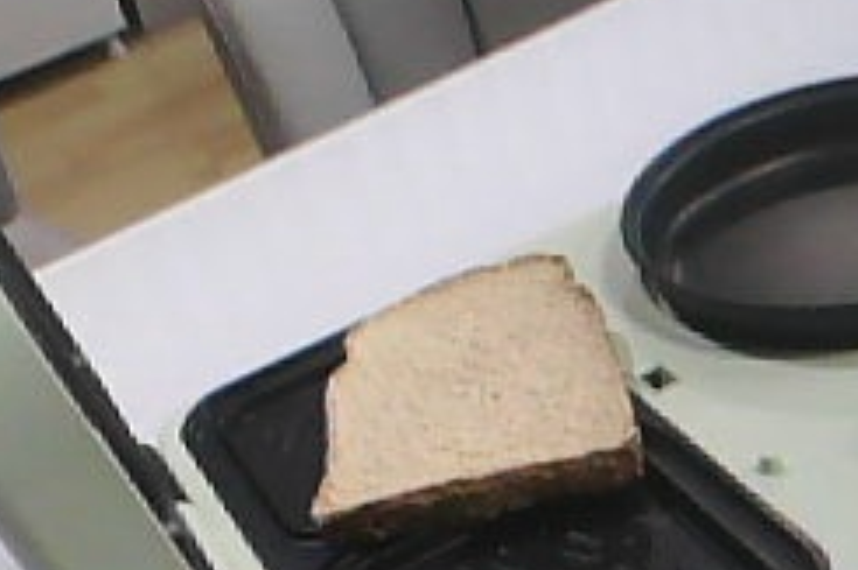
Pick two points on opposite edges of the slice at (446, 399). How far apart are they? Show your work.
Physical size ≈ 10.0 cm
Edge pixels: (328, 428), (618, 359)
Apparent size = sqrt((618 - 328)^2 + (428 - 359)^2) = 298 px
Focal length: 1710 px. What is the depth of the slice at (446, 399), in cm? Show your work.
Depth = focal length * physical size / apparent size = 1710 * 10.0 / 298 = 57.4 cm
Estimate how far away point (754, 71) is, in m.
0.89
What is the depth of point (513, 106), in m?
0.94
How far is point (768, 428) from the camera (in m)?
0.54
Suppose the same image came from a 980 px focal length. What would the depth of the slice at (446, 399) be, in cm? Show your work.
Depth = focal length * physical size / apparent size = 980 * 10.0 / 298 = 32.9 cm
